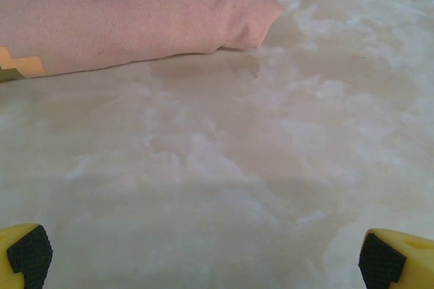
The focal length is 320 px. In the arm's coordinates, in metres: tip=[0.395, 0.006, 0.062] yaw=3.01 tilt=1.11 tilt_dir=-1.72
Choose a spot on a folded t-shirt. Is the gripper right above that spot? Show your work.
Folded t-shirt: pixel (110, 5)
Spot straight below the gripper: (199, 279)
Offset right in the picture ≈ -0.051 m
Offset up in the picture ≈ 0.125 m
Picture right, in the arm's axes = (cos(yaw), sin(yaw)) = (cos(3.01), sin(3.01)) = (-0.991, 0.131)
Picture up, in the arm's axes = (-sin(yaw), cos(yaw)) = (-0.131, -0.991)
Move = offset right · picture right + offset up · picture up = -0.051 · (-0.991, 0.131) + 0.125 · (-0.131, -0.991) = (0.034, -0.131) m
Goal = tip + move = (0.395, 0.006) + (0.034, -0.131) = (0.429, -0.125) m
Distance to move = √(0.034² + (-0.131)²) = 0.135 m
Lined up (within 0.02 m)? 0.135 ≥ 0.02, so no
